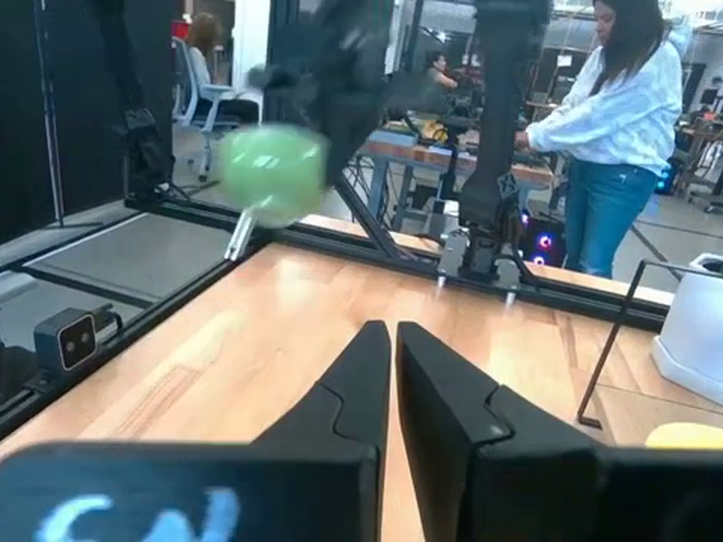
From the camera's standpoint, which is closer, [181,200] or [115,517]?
[115,517]

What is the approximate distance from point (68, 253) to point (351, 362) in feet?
6.242

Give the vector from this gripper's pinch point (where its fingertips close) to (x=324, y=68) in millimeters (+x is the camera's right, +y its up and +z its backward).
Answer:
(-37, 181, -278)

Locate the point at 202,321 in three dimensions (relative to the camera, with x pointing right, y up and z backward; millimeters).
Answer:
(-160, -51, -485)

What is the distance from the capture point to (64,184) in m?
1.837

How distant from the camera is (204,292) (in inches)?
21.06

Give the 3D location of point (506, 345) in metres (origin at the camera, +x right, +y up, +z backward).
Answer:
(0.153, -0.079, -0.519)

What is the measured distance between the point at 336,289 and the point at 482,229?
0.198m

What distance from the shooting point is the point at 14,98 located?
1.610m

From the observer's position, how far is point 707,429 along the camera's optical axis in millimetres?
291

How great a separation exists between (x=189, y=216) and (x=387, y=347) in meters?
0.668

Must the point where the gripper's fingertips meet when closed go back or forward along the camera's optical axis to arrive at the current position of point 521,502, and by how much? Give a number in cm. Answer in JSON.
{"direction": "back", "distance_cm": 6.0}

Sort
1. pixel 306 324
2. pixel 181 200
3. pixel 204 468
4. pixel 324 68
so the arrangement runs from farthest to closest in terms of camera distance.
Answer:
1. pixel 181 200
2. pixel 306 324
3. pixel 324 68
4. pixel 204 468

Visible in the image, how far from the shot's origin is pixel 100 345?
41.5 centimetres

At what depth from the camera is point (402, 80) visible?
41.0 centimetres

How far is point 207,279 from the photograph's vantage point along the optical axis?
0.555 metres

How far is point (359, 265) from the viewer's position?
2.103ft

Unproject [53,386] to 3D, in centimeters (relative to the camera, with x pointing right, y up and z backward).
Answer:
(-24.1, -9.0, -37.1)

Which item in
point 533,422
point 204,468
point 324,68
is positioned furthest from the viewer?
point 324,68

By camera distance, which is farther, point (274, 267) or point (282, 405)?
point (274, 267)

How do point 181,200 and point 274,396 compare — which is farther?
point 181,200

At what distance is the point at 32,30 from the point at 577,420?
6.603 ft

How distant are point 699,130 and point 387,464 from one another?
2.919 meters

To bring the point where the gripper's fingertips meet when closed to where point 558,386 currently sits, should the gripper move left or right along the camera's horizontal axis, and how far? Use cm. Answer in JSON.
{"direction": "right", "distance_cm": 18.1}

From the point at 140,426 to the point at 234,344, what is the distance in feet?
0.392

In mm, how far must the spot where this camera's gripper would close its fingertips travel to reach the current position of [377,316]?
427

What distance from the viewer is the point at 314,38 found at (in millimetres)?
377
